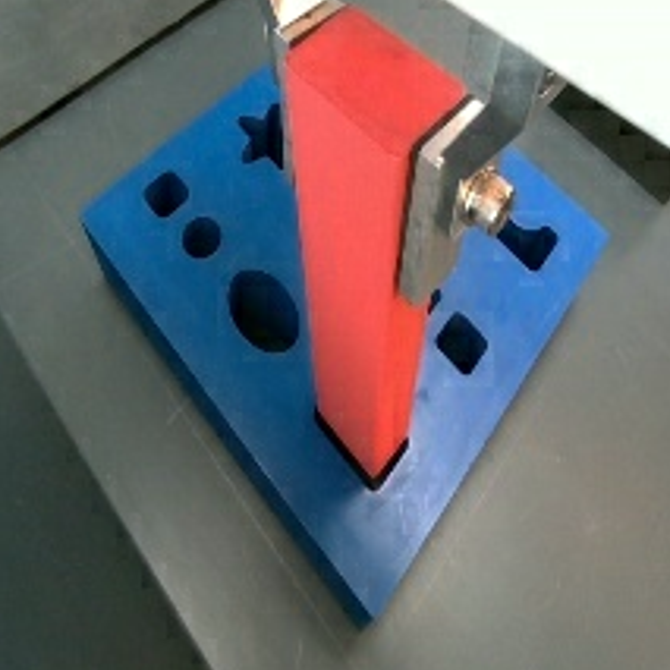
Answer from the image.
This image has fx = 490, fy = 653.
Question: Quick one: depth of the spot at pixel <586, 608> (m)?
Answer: 0.274m.

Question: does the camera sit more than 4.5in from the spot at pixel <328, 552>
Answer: Yes.

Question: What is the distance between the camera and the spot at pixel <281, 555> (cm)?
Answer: 26.9cm.

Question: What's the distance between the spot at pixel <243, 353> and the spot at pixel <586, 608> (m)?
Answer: 0.215m.

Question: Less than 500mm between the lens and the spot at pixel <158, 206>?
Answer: Yes.

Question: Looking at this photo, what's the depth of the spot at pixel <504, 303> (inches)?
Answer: 11.1in.

